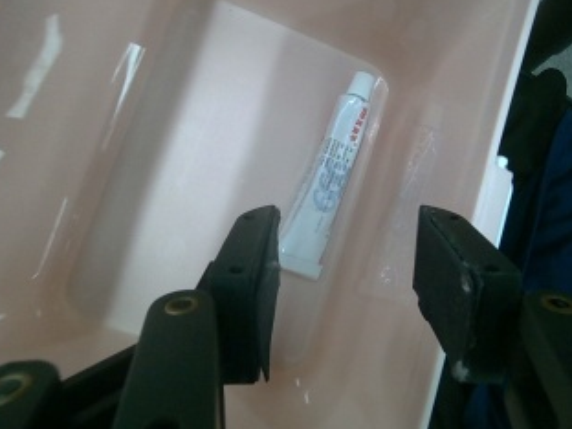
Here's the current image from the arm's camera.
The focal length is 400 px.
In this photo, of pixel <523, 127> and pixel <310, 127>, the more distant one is pixel <523, 127>.
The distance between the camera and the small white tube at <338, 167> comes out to 24.0 centimetres.
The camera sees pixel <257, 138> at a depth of 24.6 centimetres.
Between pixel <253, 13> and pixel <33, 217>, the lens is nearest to pixel <33, 217>.
